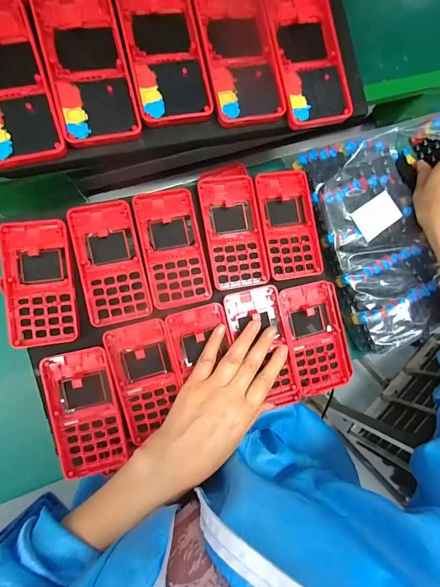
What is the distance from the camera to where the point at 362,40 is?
1.223 feet

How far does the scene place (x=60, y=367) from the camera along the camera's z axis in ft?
1.093

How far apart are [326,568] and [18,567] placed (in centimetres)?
27.1

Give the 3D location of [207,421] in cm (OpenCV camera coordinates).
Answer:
(-1.2, 12.1, 30.5)

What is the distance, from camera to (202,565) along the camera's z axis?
0.222m

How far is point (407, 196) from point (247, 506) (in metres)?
0.437

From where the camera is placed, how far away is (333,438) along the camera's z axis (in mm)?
487

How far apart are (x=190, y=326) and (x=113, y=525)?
0.194 metres

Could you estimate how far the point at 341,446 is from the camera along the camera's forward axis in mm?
485

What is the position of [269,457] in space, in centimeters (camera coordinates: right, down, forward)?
(5.8, 19.2, 37.1)

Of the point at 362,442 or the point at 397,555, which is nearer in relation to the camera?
the point at 397,555

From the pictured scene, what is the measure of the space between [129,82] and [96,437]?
329mm

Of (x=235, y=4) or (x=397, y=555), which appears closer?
(x=397, y=555)

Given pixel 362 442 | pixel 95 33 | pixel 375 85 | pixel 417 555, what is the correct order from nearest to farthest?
pixel 417 555, pixel 95 33, pixel 375 85, pixel 362 442

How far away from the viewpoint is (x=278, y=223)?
0.384 m

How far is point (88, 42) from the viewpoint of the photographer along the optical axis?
296 mm

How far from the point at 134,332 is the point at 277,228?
195mm

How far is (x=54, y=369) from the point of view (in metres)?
0.330

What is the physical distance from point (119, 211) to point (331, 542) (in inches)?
13.57

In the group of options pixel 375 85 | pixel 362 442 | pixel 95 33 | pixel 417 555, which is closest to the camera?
pixel 417 555

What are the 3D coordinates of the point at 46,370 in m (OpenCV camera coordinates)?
(-0.169, 0.075, 0.325)

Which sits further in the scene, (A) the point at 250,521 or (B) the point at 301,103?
(B) the point at 301,103

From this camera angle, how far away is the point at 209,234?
357mm
